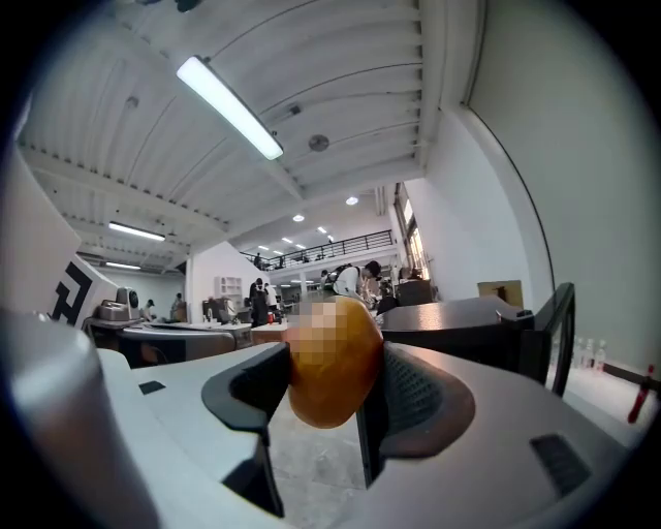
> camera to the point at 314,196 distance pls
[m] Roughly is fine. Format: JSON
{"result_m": 2.53}
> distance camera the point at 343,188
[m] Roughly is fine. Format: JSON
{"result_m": 2.42}
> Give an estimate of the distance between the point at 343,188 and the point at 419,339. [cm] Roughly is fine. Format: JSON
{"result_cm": 256}
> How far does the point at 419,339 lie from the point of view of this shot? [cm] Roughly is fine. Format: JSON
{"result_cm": 28}
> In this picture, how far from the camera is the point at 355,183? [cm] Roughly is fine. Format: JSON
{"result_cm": 238}
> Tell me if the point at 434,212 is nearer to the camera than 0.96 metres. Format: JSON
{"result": false}
